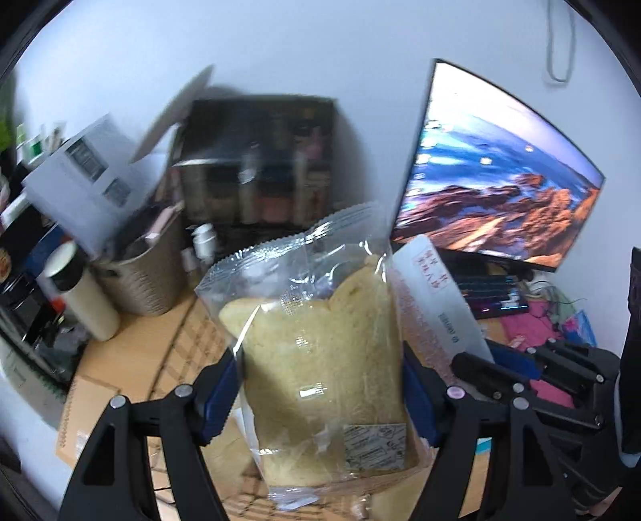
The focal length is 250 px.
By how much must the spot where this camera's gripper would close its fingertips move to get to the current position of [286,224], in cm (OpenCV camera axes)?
(-5.0, -11.3, 25.8)

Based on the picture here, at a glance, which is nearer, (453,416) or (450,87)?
(453,416)

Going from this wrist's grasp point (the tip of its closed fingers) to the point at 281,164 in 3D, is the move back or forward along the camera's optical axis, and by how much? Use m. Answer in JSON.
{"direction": "forward", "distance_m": 0.195}

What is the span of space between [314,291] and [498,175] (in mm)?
389

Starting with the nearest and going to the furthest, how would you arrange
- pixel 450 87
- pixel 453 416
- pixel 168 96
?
pixel 453 416, pixel 450 87, pixel 168 96

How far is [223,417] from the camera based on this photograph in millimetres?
78

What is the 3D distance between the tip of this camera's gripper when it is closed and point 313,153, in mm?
295

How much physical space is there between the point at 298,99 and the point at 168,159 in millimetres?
241

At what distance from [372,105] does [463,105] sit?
19.3 cm

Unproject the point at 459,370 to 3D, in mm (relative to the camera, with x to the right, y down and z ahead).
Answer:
(82, 56, 117)

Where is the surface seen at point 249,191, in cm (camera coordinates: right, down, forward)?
(-10.2, -12.3, 34.7)

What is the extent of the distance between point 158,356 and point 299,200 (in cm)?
33.3

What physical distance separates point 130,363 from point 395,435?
1.309 feet

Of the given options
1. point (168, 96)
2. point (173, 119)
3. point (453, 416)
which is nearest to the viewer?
point (453, 416)

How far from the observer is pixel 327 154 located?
13.24 inches

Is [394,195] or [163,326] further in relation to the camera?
[394,195]

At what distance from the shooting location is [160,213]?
0.332 metres

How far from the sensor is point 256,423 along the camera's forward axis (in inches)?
3.84

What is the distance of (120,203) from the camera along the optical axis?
305 mm

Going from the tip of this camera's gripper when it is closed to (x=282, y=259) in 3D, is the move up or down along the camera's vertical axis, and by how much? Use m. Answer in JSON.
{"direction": "up", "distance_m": 0.041}

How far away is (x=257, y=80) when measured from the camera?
0.336 metres

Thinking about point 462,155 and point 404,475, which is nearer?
point 404,475

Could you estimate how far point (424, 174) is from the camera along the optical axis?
31.2 cm

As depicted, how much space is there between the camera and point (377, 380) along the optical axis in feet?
0.319

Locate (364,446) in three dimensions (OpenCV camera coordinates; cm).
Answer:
(2.1, 7.8, 8.9)

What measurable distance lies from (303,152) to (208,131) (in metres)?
0.156

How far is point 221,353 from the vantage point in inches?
13.38
